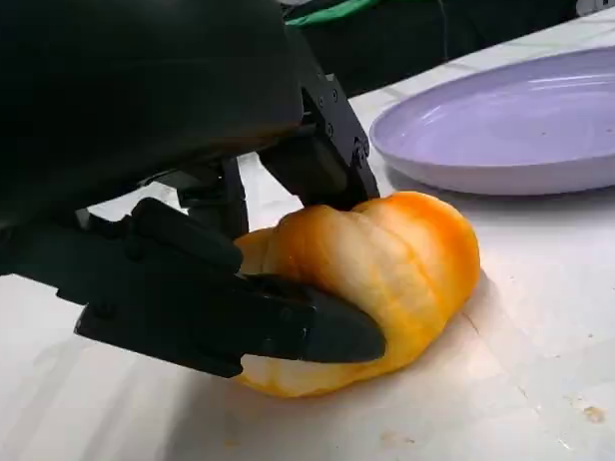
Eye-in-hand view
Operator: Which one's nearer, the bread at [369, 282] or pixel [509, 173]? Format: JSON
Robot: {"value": "bread at [369, 282]"}
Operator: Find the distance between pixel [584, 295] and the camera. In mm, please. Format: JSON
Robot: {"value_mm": 124}
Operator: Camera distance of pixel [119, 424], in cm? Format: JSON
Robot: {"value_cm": 13.8}
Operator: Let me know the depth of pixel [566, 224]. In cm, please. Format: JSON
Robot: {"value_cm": 15.7}
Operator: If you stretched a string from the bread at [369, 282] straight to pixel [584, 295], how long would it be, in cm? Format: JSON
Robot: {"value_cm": 7.2}
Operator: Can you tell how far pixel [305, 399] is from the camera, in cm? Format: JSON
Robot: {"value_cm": 12.5}
